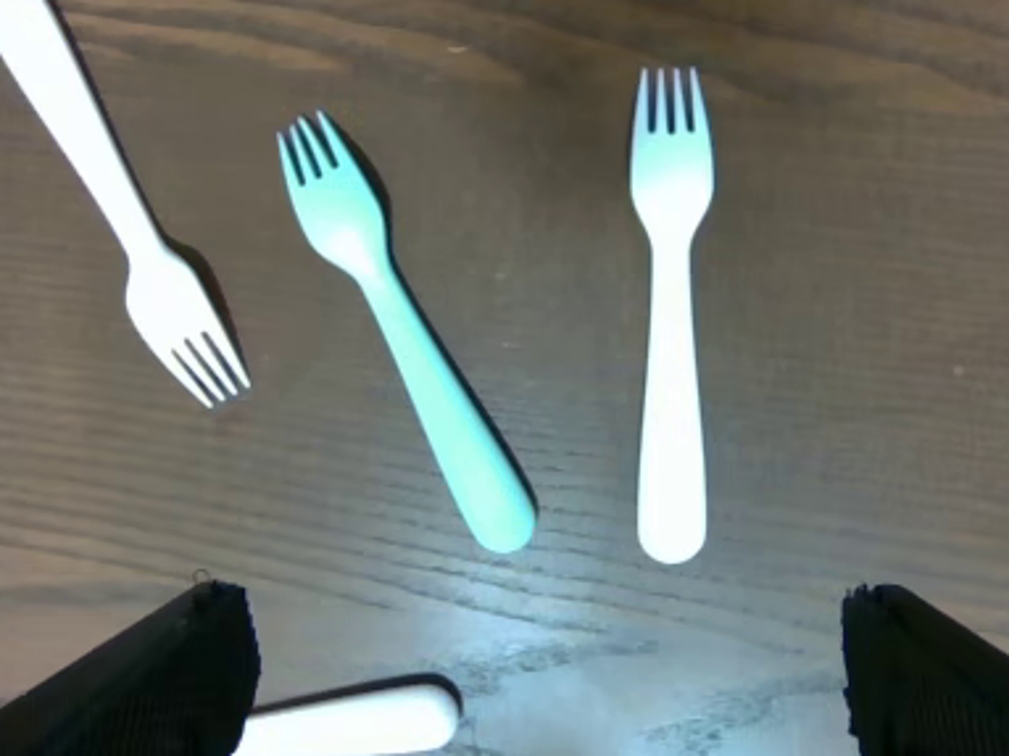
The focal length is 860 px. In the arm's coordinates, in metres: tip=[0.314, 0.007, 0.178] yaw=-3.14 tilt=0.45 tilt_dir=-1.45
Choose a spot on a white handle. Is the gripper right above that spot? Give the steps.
White handle: pixel (25, 27)
Going straight down, the gripper lands at: (570, 425)
Error right in the image ~ -0.187 m
Error up in the image ~ 0.132 m
Image right, in the arm's axes = (cos(yaw), sin(yaw)) = (cos(-3.14), sin(-3.14)) = (-1.000, -0.002)
Image up, in the arm's axes = (-sin(yaw), cos(yaw)) = (0.002, -1.000)
Move = error right * image right + error up * image up = -0.187 * (-1.000, -0.002) + 0.132 * (0.002, -1.000) = (0.187, -0.132) m
Target = tip + move = (0.314, 0.007) + (0.187, -0.132) = (0.501, -0.125) m
Length of the move = sqrt(0.187**2 + (-0.132)**2) = 0.229 m
Lined up (within 0.02 m)? 0.229 >= 0.02, so no
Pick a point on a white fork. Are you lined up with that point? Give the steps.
White fork: pixel (172, 312)
Going straight down, the gripper lands at: (570, 425)
Error right in the image ~ -0.133 m
Error up in the image ~ 0.036 m
Image right, in the arm's axes = (cos(yaw), sin(yaw)) = (cos(-3.14), sin(-3.14)) = (-1.000, -0.002)
Image up, in the arm's axes = (-sin(yaw), cos(yaw)) = (0.002, -1.000)
Move = error right * image right + error up * image up = -0.133 * (-1.000, -0.002) + 0.036 * (0.002, -1.000) = (0.133, -0.036) m
Target = tip + move = (0.314, 0.007) + (0.133, -0.036) = (0.447, -0.029) m
Length of the move = sqrt(0.133**2 + (-0.036)**2) = 0.138 m
Lined up (within 0.02 m)? 0.138 >= 0.02, so no
